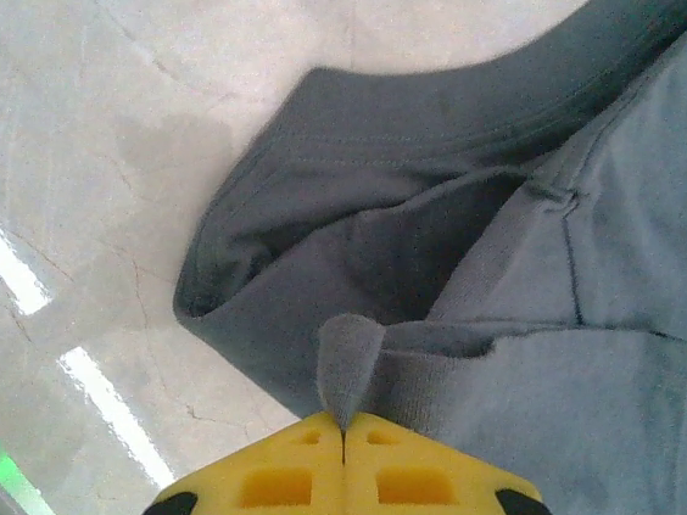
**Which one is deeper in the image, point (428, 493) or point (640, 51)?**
point (640, 51)

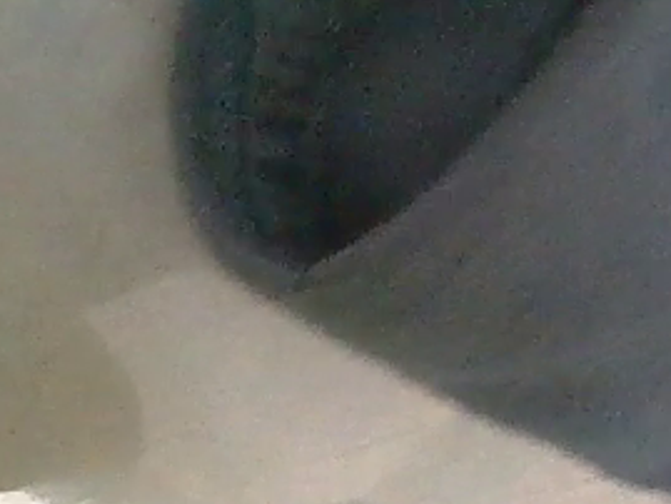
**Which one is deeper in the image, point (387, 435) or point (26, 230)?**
point (387, 435)

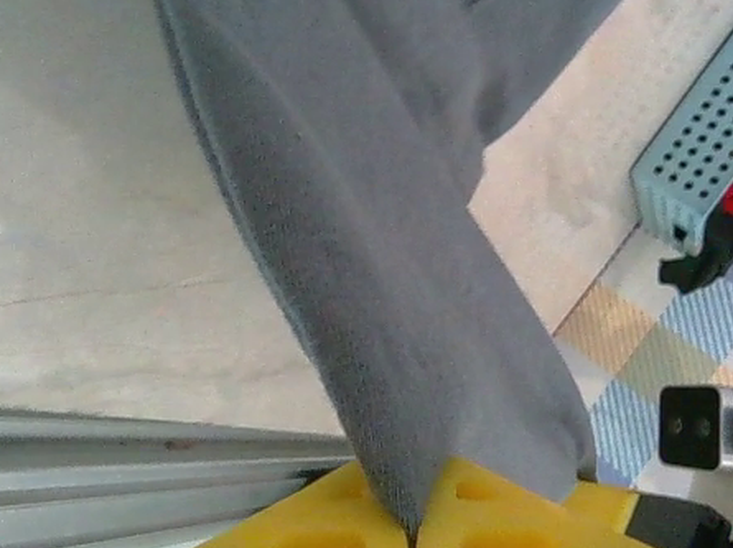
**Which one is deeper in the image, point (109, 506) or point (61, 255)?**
point (109, 506)

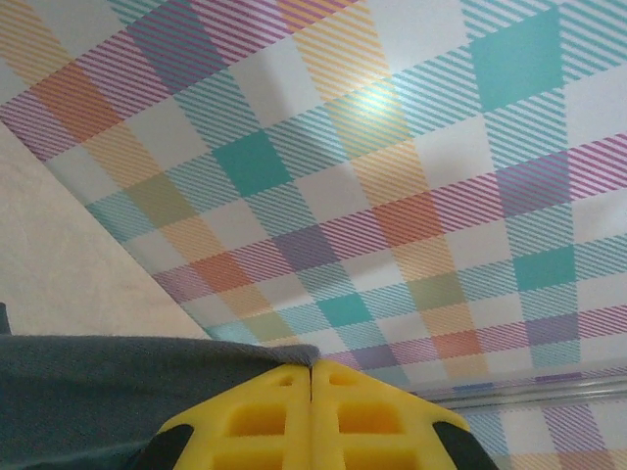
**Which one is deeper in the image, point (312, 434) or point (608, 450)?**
point (608, 450)

